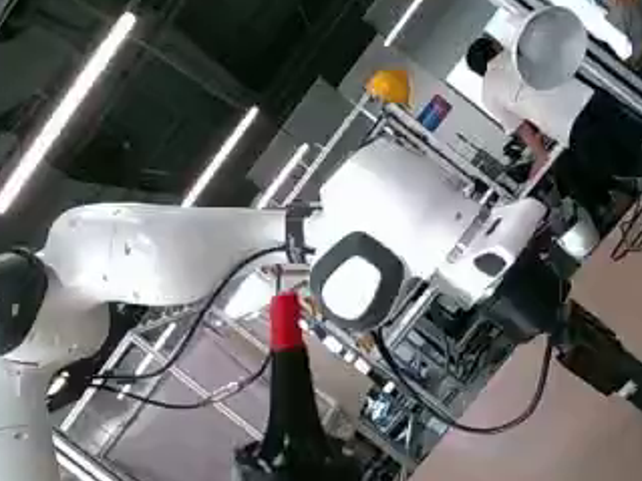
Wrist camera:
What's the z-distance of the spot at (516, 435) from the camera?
38.8 inches
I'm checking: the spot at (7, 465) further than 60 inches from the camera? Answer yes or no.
no
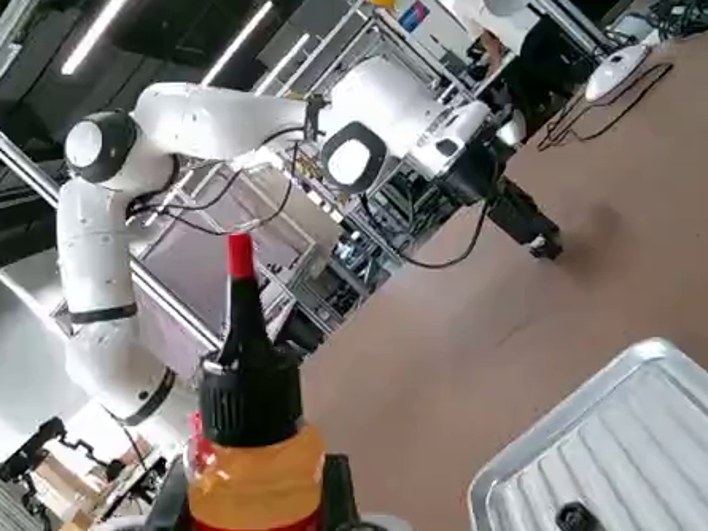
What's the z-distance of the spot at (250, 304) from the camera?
5.0 inches
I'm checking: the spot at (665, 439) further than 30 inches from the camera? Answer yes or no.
no
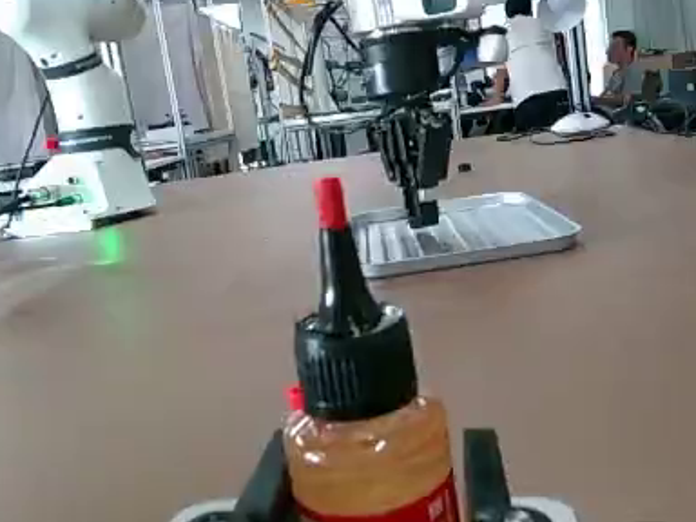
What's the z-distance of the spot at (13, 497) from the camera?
12.4 inches
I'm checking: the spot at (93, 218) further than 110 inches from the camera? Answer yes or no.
no
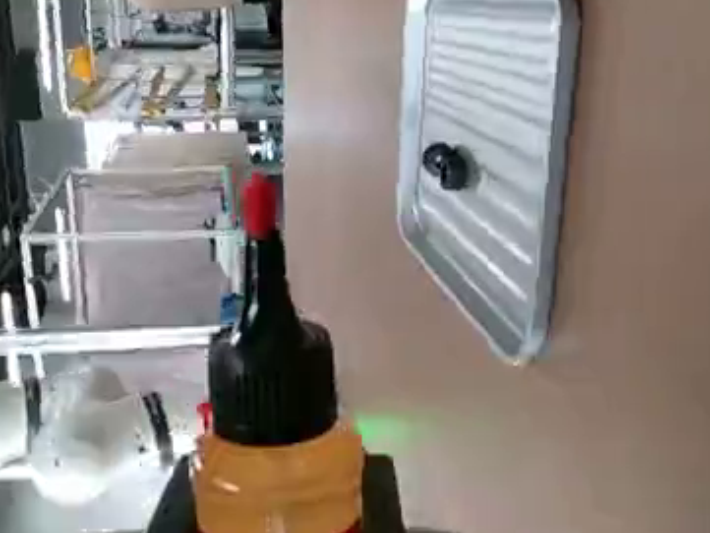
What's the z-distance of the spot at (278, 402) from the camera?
5.0 inches
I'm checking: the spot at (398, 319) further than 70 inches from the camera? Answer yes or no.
no
